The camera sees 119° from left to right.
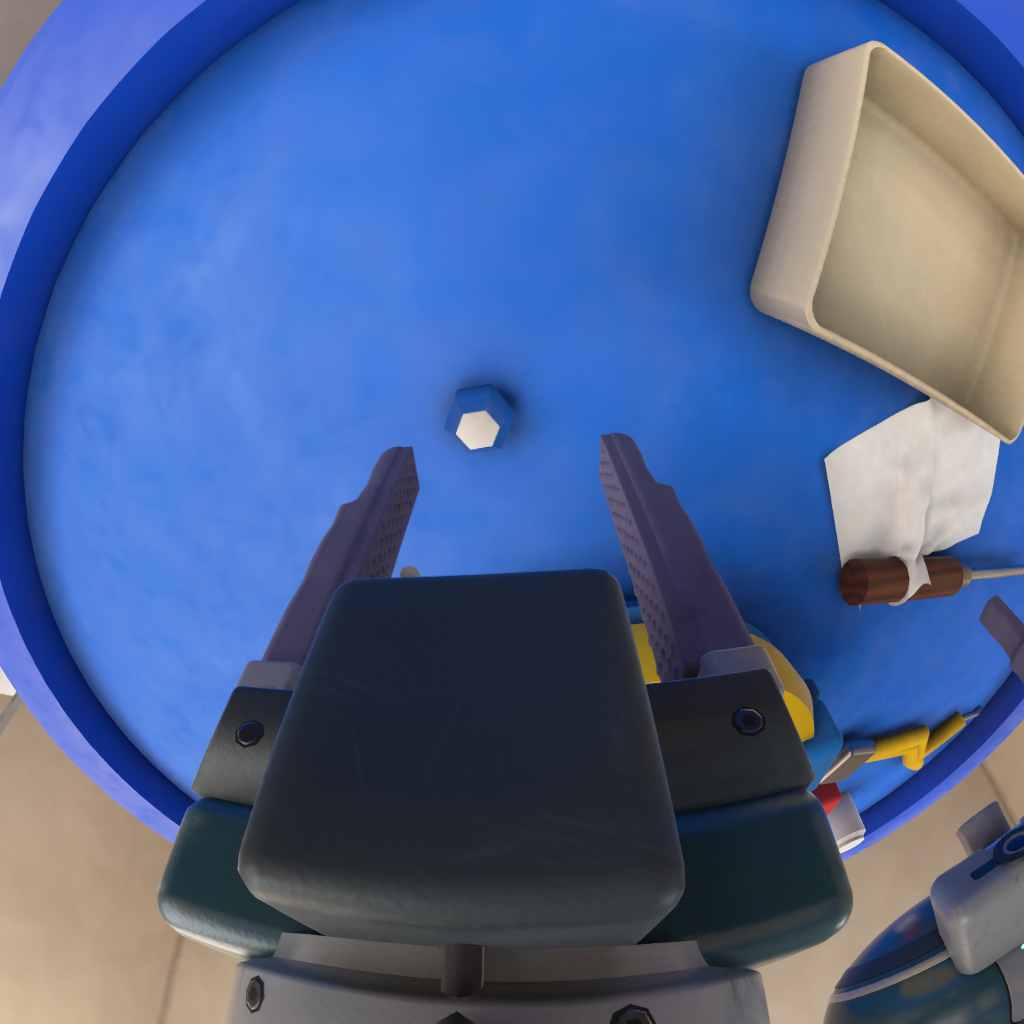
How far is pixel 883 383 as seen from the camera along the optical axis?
0.206 metres

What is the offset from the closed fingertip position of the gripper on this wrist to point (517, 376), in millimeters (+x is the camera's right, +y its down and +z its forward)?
(4, -41, 38)

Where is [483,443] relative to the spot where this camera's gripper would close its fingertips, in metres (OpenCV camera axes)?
(-0.010, -0.011, 0.032)

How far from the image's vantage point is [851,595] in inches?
10.06

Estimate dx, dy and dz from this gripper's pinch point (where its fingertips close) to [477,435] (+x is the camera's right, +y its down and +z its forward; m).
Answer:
(-0.012, -0.014, 0.030)

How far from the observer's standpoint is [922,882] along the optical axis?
4.320 ft

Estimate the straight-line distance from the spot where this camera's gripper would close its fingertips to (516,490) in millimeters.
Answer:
67

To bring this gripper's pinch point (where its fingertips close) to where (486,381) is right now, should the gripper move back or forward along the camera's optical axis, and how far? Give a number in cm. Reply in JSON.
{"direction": "forward", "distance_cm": 3.9}

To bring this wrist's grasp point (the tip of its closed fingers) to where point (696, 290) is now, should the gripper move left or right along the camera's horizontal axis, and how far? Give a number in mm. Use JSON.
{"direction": "right", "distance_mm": 81}

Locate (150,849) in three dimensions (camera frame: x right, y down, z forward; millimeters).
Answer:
(-1937, 1809, 1690)

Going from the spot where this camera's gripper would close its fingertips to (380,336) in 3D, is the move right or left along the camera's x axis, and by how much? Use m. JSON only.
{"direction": "left", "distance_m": 0.054}

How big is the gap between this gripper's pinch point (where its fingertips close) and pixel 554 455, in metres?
0.062

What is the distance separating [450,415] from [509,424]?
25 mm

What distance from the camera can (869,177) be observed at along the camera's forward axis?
5.87 inches

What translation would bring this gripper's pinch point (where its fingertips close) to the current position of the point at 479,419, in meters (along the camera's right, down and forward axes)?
(-0.011, -0.020, 0.027)

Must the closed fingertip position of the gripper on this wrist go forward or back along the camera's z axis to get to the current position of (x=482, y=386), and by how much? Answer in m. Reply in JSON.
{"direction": "forward", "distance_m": 0.037}

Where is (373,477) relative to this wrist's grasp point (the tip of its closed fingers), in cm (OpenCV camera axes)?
(-4.1, 0.7, -2.2)

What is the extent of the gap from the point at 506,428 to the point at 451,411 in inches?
0.94

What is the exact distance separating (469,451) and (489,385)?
0.097ft

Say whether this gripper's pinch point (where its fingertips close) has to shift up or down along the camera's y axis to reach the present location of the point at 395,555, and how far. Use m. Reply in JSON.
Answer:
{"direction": "down", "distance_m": 0.030}
